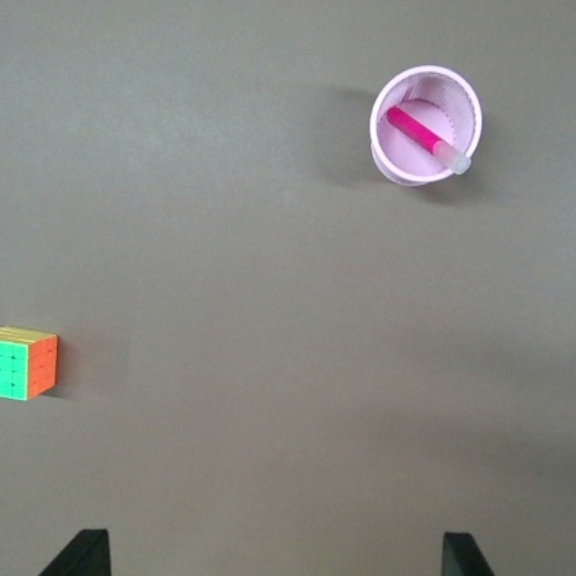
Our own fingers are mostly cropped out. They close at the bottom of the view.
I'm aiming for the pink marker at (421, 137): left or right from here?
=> right
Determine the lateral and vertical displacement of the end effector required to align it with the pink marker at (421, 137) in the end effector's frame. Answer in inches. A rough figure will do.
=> right 4, up 9
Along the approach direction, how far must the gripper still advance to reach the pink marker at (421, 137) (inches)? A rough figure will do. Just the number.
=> 14
